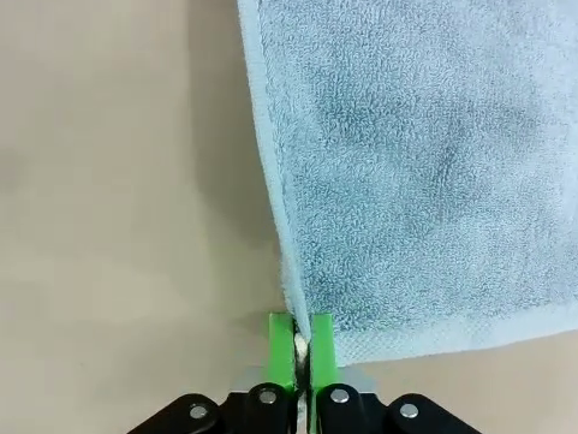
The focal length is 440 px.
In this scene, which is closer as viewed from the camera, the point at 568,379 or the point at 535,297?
the point at 535,297

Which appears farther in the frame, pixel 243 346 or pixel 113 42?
pixel 243 346

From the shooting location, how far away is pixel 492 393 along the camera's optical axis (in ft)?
0.663

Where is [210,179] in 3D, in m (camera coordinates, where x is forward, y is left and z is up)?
(0.149, 0.027, 0.013)

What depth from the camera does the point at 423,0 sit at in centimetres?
13.4

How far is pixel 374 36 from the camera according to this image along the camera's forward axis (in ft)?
0.450

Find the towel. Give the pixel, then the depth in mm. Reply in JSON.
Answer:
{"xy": [441, 141], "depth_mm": 152}

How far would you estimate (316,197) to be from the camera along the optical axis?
15.4 cm

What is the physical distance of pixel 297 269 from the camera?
0.158m

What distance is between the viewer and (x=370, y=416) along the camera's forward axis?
3.83 inches

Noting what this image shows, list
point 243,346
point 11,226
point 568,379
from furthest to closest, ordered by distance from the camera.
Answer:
1. point 568,379
2. point 243,346
3. point 11,226

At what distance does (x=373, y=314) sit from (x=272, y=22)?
0.118 metres

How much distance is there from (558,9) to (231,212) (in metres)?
0.153

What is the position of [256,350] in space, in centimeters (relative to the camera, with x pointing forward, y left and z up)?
(17.5, 1.3, -5.5)

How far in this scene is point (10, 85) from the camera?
0.421 feet

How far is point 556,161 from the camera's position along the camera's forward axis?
15.9cm

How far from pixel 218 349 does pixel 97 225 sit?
7.0 centimetres

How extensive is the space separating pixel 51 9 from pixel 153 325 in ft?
0.413
